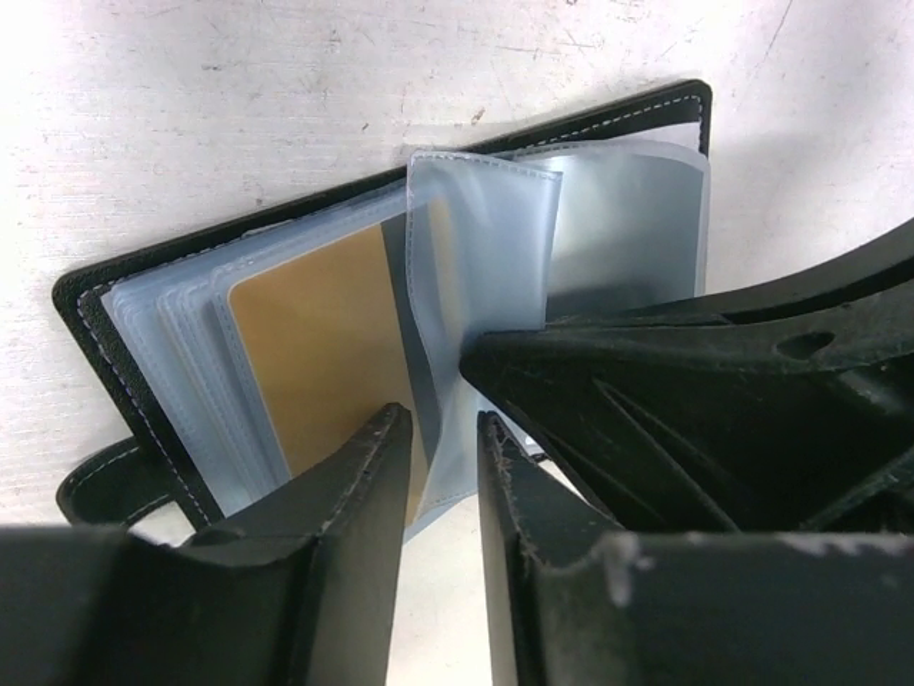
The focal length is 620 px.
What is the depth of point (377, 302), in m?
0.14
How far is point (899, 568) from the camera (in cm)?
3.2
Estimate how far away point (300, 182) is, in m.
0.13
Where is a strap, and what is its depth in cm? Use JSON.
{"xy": [114, 489], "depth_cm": 14.6}
